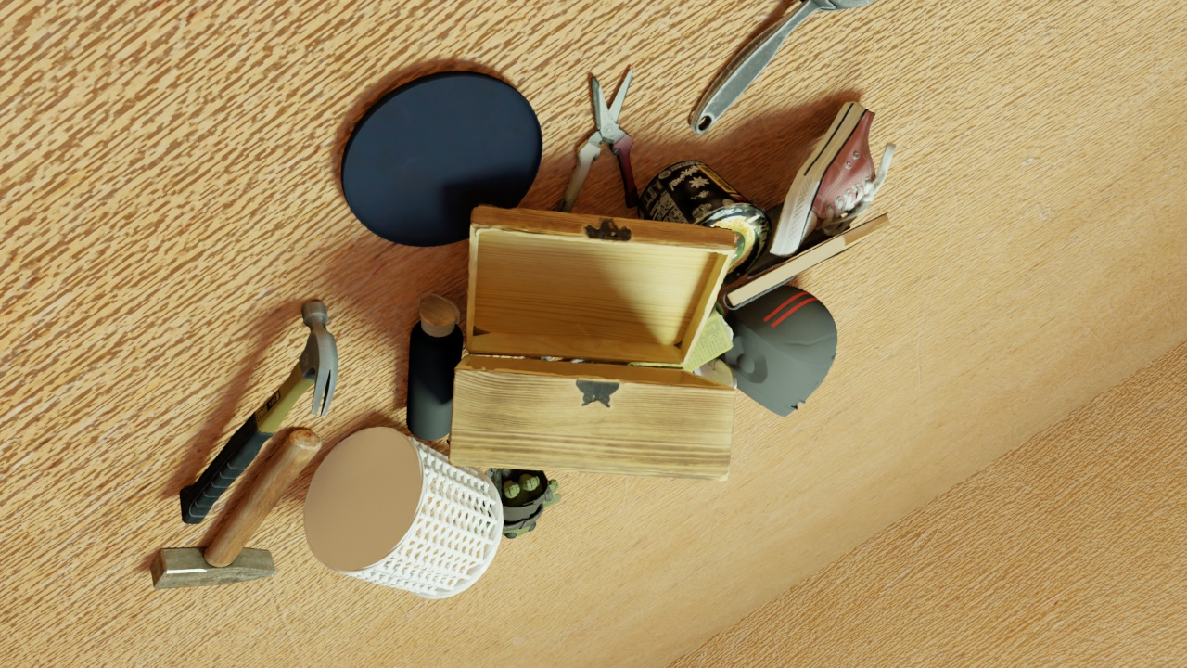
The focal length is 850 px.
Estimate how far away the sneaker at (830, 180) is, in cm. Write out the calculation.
Edge pixels: (874, 112), (773, 255)
True span across the view ~ 20.4 cm
Span in pixels = sqrt((874 - 773)**2 + (255 - 112)**2) = 175 px
Depth = focal length * true span / span in pixels = 850 * 20.4 / 175 = 99.1 cm
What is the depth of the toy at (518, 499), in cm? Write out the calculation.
Edge pixels: (493, 484), (558, 484)
True span across the view ~ 10.4 cm
Span in pixels = 558 - 493 = 65 px
Depth = focal length * true span / span in pixels = 850 * 10.4 / 65 = 136.0 cm
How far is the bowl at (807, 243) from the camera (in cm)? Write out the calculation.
Edge pixels: (745, 269), (847, 222)
True span across the view ~ 14.5 cm
Span in pixels = sqrt((847 - 745)**2 + (269 - 222)**2) = 112 px
Depth = focal length * true span / span in pixels = 850 * 14.5 / 112 = 110.0 cm
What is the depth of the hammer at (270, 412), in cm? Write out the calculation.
Edge pixels: (326, 308), (184, 522)
True span across the view ~ 28.3 cm
Span in pixels = sqrt((326 - 184)**2 + (522 - 308)**2) = 257 px
Depth = focal length * true span / span in pixels = 850 * 28.3 / 257 = 93.6 cm
